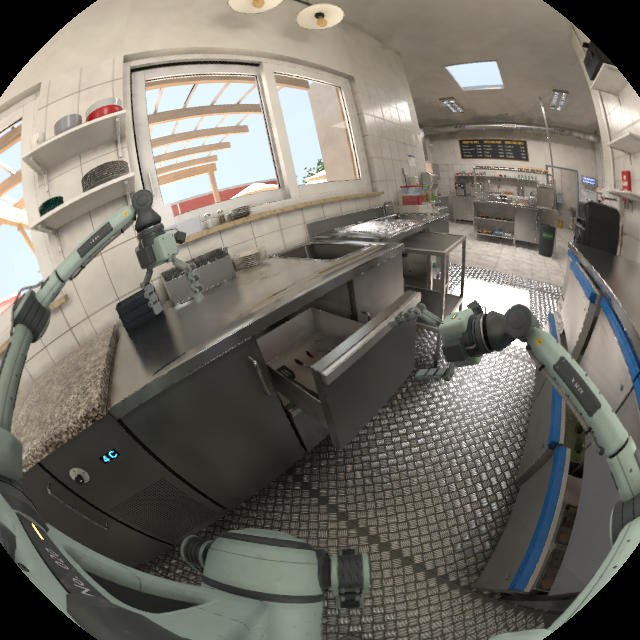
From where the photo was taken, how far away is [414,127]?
2.216 meters

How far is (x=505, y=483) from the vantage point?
65.2 centimetres

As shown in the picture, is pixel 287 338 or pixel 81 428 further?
pixel 287 338

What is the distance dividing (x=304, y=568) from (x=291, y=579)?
0.036 meters

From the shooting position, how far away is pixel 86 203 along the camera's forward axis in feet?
1.749

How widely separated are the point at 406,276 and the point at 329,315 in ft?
5.616

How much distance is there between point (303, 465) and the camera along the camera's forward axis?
1.039 m

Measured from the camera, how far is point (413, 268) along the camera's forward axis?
95.47 inches

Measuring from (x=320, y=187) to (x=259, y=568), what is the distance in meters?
2.025

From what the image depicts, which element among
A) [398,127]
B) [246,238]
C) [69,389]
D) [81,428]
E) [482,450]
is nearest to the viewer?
[81,428]

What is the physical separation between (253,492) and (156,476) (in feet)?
1.508

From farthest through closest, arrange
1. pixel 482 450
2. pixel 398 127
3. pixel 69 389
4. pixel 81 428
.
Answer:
pixel 398 127 → pixel 482 450 → pixel 69 389 → pixel 81 428

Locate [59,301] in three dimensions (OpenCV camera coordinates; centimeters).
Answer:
(-117.7, -8.4, 58.4)

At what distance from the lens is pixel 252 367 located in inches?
26.50

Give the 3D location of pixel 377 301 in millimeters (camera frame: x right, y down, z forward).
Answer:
(263, -85, 1052)

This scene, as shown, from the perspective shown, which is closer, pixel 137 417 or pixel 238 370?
pixel 137 417

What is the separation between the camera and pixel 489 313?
0.286 meters

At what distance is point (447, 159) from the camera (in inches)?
219.31

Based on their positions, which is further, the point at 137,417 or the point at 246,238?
the point at 246,238

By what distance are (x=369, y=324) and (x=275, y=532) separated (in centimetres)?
54.5

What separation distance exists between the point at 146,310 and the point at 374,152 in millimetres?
2257

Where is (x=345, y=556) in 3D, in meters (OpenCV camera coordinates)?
(0.053, 0.495, 0.311)

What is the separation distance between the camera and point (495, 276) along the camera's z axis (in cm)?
246.0
